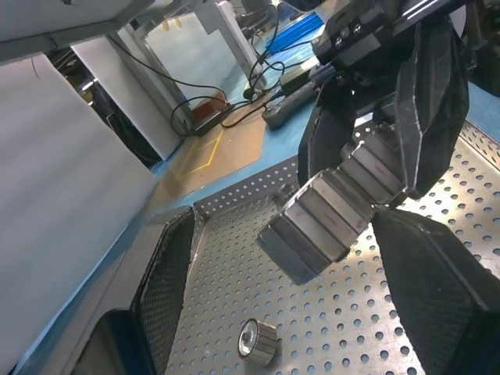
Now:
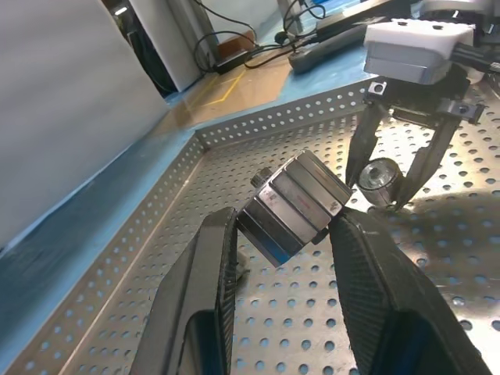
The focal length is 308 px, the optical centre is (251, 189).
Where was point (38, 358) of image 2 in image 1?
out of view
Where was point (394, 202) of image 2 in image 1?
moved
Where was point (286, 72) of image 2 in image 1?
[262, 128]
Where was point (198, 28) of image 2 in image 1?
[172, 99]
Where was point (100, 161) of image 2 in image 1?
[102, 246]
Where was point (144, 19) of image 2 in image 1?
[121, 101]
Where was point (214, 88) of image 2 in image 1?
[197, 152]
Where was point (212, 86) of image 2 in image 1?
[195, 150]
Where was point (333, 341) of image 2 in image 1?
out of view
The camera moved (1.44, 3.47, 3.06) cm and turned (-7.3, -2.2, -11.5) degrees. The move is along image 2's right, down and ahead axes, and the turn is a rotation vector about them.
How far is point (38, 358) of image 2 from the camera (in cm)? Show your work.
Same point in image 1: out of view, so can't triangulate
Estimated depth ≈ 23.6 cm
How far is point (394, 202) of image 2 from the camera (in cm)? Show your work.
Same point in image 1: it moved, so can't triangulate
Estimated depth ≈ 24.1 cm
